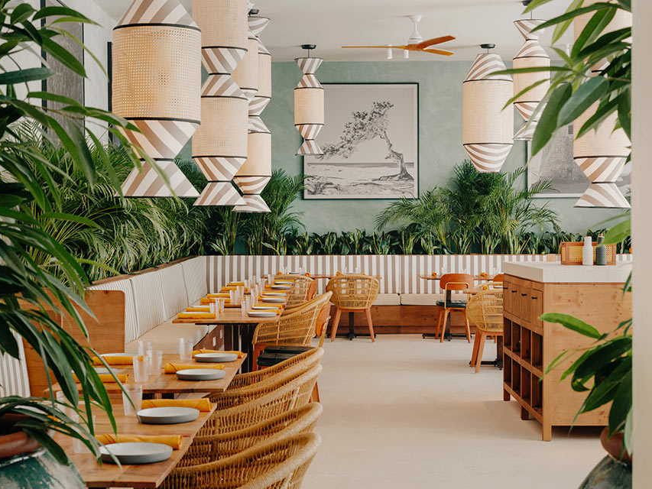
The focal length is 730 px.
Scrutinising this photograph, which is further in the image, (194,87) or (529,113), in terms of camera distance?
(529,113)

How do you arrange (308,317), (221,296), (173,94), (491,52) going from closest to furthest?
(173,94), (308,317), (221,296), (491,52)

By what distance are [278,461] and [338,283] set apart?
750cm

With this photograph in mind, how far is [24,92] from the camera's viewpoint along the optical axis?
23.2 feet

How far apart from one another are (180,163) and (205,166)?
6235 mm

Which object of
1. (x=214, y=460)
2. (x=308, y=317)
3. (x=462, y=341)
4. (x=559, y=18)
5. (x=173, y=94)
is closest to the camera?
(x=559, y=18)

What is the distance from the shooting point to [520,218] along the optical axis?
39.2ft

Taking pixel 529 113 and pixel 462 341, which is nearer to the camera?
pixel 529 113

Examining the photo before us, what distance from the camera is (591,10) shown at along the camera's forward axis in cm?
105

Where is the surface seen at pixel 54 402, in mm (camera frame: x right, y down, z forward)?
(-447, 260, 1196)

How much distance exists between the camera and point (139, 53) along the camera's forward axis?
368 centimetres

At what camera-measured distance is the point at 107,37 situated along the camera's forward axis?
10.0 metres

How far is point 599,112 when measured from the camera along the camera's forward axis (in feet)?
3.55

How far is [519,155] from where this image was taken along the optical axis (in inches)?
483

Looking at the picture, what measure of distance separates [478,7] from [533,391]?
18.5 feet

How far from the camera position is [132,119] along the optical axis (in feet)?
12.2

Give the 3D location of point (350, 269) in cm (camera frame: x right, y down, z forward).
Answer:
(37, 37, 1103)

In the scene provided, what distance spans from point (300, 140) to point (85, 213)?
263 inches

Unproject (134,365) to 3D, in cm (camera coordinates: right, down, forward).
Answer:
(-89, 56, 337)

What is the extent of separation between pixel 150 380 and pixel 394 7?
23.0 ft

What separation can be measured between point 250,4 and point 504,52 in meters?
5.49

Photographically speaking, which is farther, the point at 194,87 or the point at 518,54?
the point at 518,54

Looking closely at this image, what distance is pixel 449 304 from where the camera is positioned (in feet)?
30.8
